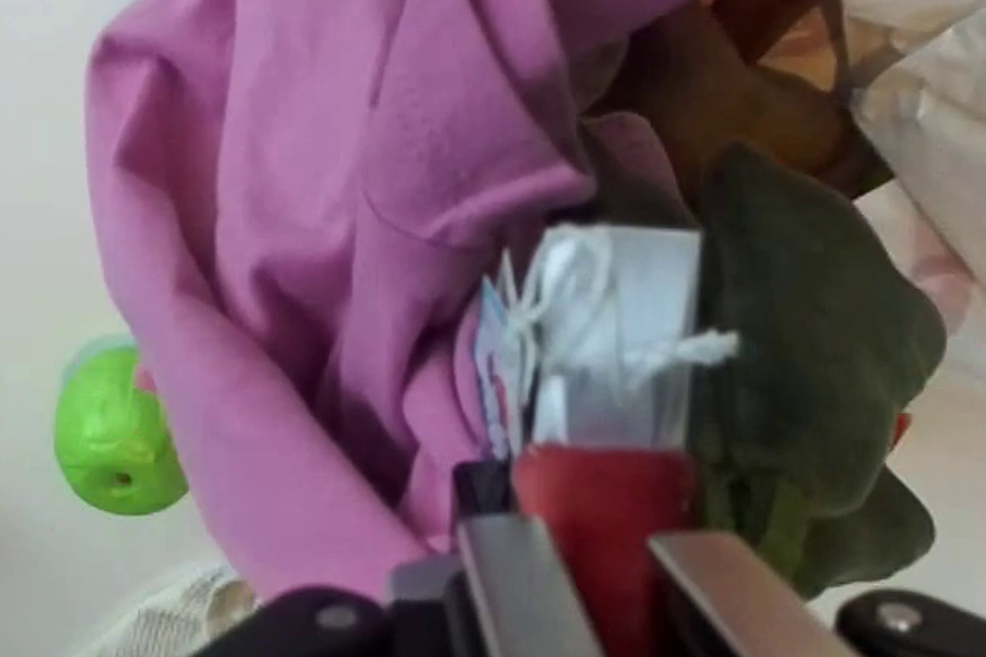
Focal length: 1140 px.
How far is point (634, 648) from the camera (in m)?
0.133
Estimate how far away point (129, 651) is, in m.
0.714
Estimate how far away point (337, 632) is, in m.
0.114
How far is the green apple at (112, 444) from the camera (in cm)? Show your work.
Actual size ≈ 8.2 cm
Endpoints: (82, 353), (135, 514)
Size in pixels = √((135 − 82)² + (514 − 353)²) = 169 px
Depth = focal length × actual size / size in pixels = 1140 × 8.2 / 169 = 55.3 cm
